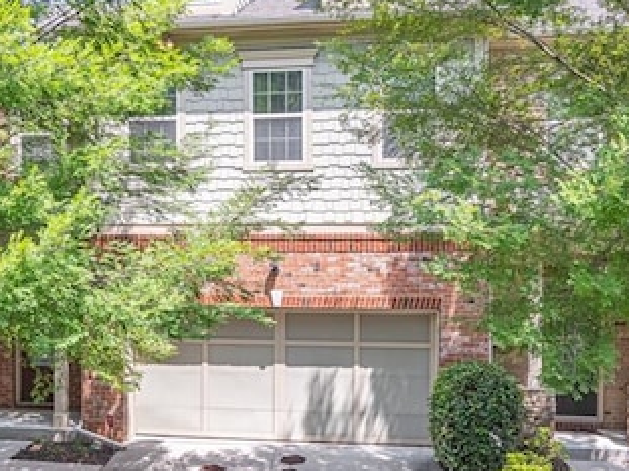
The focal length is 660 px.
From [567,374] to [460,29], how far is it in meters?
3.31

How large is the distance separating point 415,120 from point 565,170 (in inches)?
58.2

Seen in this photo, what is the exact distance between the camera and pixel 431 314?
9.99 m

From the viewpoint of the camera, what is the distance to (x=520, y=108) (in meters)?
6.41

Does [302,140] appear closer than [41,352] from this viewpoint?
No

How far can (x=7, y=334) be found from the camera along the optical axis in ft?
15.3

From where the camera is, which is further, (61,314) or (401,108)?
(401,108)

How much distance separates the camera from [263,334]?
10.1m

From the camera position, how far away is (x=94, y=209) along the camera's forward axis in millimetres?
4832

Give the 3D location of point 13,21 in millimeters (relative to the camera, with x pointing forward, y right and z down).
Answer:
(4125, -1924, -1359)

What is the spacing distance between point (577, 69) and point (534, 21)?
0.64m

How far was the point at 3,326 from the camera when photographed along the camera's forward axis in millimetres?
4030

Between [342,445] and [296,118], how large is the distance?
16.3 ft

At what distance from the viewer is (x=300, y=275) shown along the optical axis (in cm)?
974

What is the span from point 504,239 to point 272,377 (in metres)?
6.23

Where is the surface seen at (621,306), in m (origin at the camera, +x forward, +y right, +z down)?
(5.20, 2.29, 0.55)

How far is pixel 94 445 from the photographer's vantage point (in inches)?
372

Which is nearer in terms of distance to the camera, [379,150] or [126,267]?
[126,267]

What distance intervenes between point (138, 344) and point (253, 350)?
5138 mm

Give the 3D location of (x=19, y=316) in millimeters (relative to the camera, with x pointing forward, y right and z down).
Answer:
(4287, -2013, 550)

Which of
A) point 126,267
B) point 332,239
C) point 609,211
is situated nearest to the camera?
point 609,211

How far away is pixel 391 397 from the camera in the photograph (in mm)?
10074

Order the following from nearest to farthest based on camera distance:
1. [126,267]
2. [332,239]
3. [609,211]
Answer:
[609,211] → [126,267] → [332,239]
